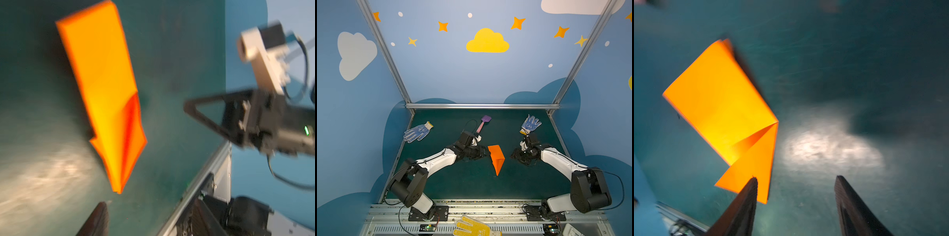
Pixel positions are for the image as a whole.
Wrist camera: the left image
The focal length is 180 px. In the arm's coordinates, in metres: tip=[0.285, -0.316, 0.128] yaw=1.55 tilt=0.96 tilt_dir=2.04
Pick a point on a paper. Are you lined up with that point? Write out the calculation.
Paper: pixel (102, 84)
Where the gripper would land if lowered straight down: (50, 152)
Gap right in the image ≈ 0.038 m
Gap up in the image ≈ 0.058 m
Image right, in the arm's axes = (cos(yaw), sin(yaw)) = (cos(1.55), sin(1.55)) = (0.021, 1.000)
Image up, in the arm's axes = (-sin(yaw), cos(yaw)) = (-1.000, 0.021)
Move = gap right * image right + gap up * image up = 0.038 * (0.021, 1.000) + 0.058 * (-1.000, 0.021) = (-0.057, 0.039) m
Goal = tip + move = (0.285, -0.316) + (-0.057, 0.039) = (0.228, -0.277) m
Distance to move = sqrt((-0.057)^2 + 0.039^2) = 0.069 m
Lined up (within 0.02 m)? 0.069 >= 0.02, so no
